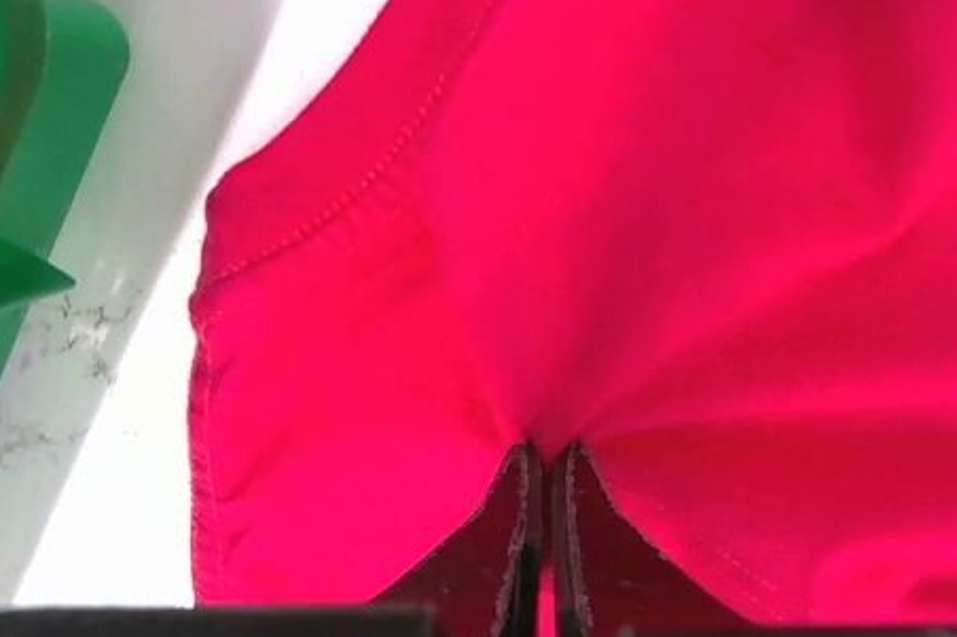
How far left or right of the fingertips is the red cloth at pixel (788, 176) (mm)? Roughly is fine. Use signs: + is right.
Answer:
+42
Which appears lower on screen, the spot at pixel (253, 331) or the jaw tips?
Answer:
the jaw tips
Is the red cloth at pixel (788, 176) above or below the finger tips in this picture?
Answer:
above
